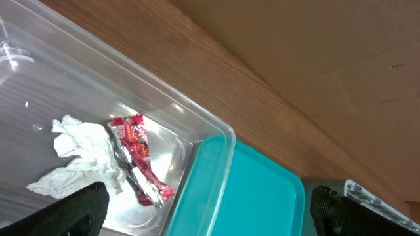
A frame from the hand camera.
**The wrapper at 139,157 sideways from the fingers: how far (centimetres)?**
left: 9.4 cm

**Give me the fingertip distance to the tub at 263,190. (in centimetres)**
roughly 38.3 cm

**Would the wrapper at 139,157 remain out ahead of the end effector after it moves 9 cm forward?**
yes

